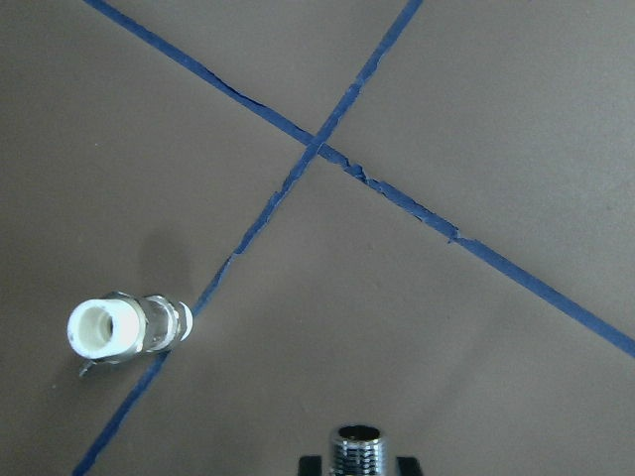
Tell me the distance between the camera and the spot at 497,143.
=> 34.3 centimetres
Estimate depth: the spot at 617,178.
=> 32.8 centimetres
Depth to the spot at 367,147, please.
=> 35.5 centimetres
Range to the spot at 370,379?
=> 32.9 centimetres
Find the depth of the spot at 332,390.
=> 33.1 centimetres
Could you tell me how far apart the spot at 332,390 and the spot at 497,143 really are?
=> 21.9 centimetres
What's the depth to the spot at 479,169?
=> 34.1 centimetres
